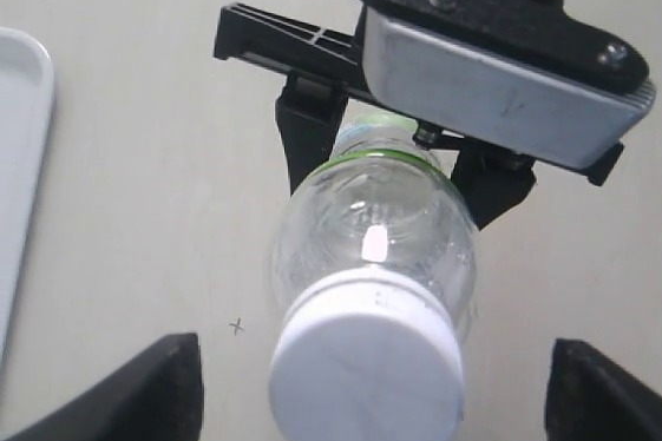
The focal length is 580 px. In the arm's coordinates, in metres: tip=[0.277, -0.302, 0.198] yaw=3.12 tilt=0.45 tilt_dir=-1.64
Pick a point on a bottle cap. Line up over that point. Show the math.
Bottle cap: at (368, 375)
Spot straight below the gripper: (383, 378)
Gap right in the picture ~ -0.003 m
Gap up in the picture ~ 0.001 m
Picture right, in the arm's axes = (cos(yaw), sin(yaw)) = (cos(3.12), sin(3.12)) = (-1.000, 0.022)
Picture up, in the arm's axes = (-sin(yaw), cos(yaw)) = (-0.022, -1.000)
Move = gap right * picture right + gap up * picture up = -0.003 * (-1.000, 0.022) + 0.001 * (-0.022, -1.000) = (0.003, -0.001) m
Goal = tip + move = (0.277, -0.302) + (0.003, -0.001) = (0.280, -0.303) m
Distance to move = sqrt(0.003**2 + (-0.001)**2) = 0.003 m
Already lined up (within 0.02 m)? 0.003 < 0.02, so yes
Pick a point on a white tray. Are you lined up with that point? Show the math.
White tray: at (27, 79)
Spot straight below the gripper: (383, 378)
Gap right in the picture ~ -0.203 m
Gap up in the picture ~ 0.139 m
Picture right, in the arm's axes = (cos(yaw), sin(yaw)) = (cos(3.12), sin(3.12)) = (-1.000, 0.022)
Picture up, in the arm's axes = (-sin(yaw), cos(yaw)) = (-0.022, -1.000)
Move = gap right * picture right + gap up * picture up = -0.203 * (-1.000, 0.022) + 0.139 * (-0.022, -1.000) = (0.200, -0.143) m
Goal = tip + move = (0.277, -0.302) + (0.200, -0.143) = (0.477, -0.445) m
Distance to move = sqrt(0.200**2 + (-0.143)**2) = 0.246 m
Lined up (within 0.02 m)? 0.246 >= 0.02, so no
